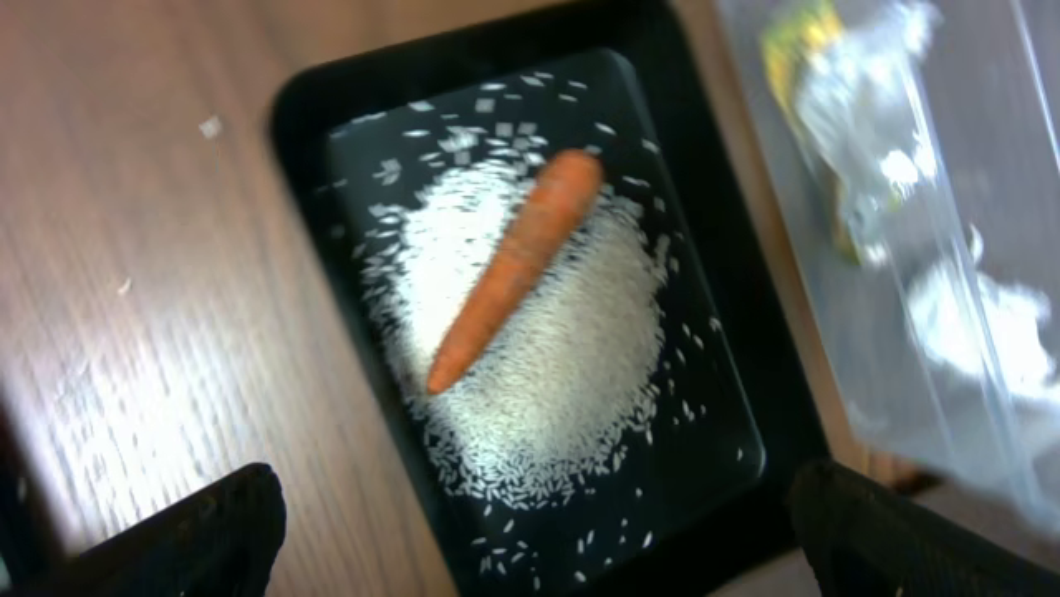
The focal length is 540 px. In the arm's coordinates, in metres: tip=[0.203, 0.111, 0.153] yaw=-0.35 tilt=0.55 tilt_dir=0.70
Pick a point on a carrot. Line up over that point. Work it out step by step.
Carrot: at (560, 198)
Where the gripper would land: (432, 380)
Error right in the picture ≈ 0.053 m
Error up in the picture ≈ 0.081 m
Picture right, in the arm's axes = (cos(yaw), sin(yaw)) = (cos(-0.35), sin(-0.35)) = (0.939, -0.343)
Picture up, in the arm's axes = (-sin(yaw), cos(yaw)) = (0.343, 0.939)
Move = error right · picture right + error up · picture up = 0.053 · (0.939, -0.343) + 0.081 · (0.343, 0.939) = (0.078, 0.058) m
Target = tip + move = (0.203, 0.111) + (0.078, 0.058) = (0.281, 0.169) m
Distance to move = √(0.078² + 0.058²) = 0.097 m
Lined up before moving (within 0.02 m)? 0.097 ≥ 0.02, so no
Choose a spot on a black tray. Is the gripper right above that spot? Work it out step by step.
Black tray: at (608, 43)
Where the gripper would land: (432, 380)
Error right in the picture ≈ 0.085 m
Error up in the picture ≈ 0.166 m
Picture right, in the arm's axes = (cos(yaw), sin(yaw)) = (cos(-0.35), sin(-0.35)) = (0.939, -0.343)
Picture up, in the arm's axes = (-sin(yaw), cos(yaw)) = (0.343, 0.939)
Move = error right · picture right + error up · picture up = 0.085 · (0.939, -0.343) + 0.166 · (0.343, 0.939) = (0.137, 0.127) m
Target = tip + move = (0.203, 0.111) + (0.137, 0.127) = (0.340, 0.238) m
Distance to move = √(0.137² + 0.127²) = 0.187 m
Lined up (within 0.02 m)? 0.187 ≥ 0.02, so no
